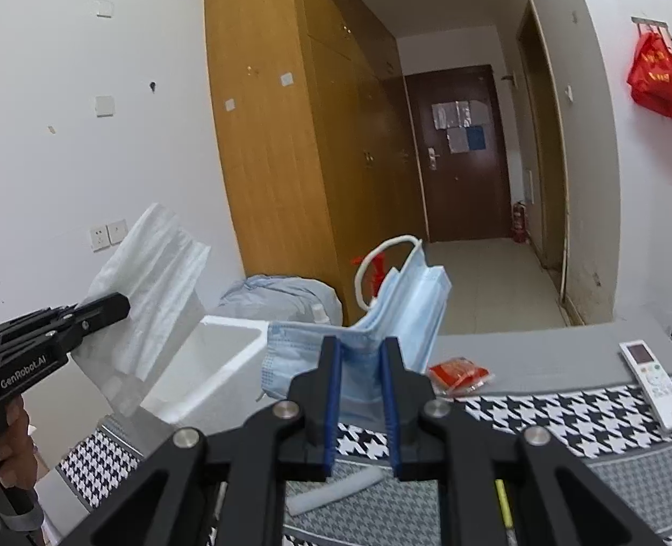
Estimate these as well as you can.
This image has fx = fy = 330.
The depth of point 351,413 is thirteen centimetres.
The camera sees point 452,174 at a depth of three hundred fifty-one centimetres.
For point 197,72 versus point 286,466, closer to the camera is point 286,466.
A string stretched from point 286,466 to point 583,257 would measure one hundred ninety centimetres.
